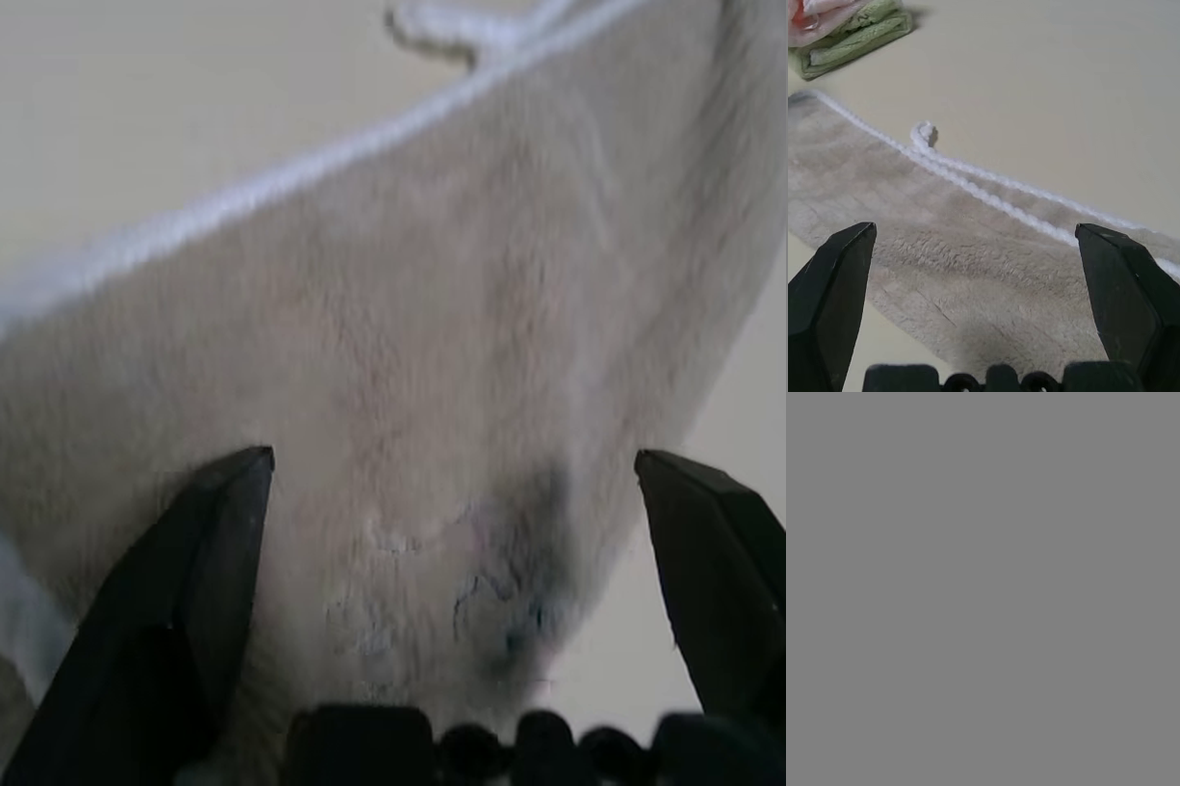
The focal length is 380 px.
Input: Is the camera more than 47 cm away from the towel at (x=999, y=263)?
A. Yes B. No
Output: B
Input: What's farther from the viewpoint: the spot at pixel (x=958, y=349) or the spot at pixel (x=1070, y=168)?
A. the spot at pixel (x=958, y=349) B. the spot at pixel (x=1070, y=168)
Output: B
Input: For this image, is the camera closer to the spot at pixel (x=1102, y=237) or not, when compared with the spot at pixel (x=930, y=379)?
A. No B. Yes
Output: A
Input: The spot at pixel (x=795, y=300) is how far from the camera?
A. 7.9 cm B. 4.6 cm C. 13.6 cm
Output: A
Input: Tell me the distance between the camera and the spot at pixel (x=1055, y=9).
A. 45.0 cm B. 20.8 cm
Output: A
Input: how far between the towel at (x=999, y=263) and the spot at pixel (x=930, y=379)
A. 7.9 cm B. 11.5 cm C. 24.6 cm D. 16.8 cm
Output: D
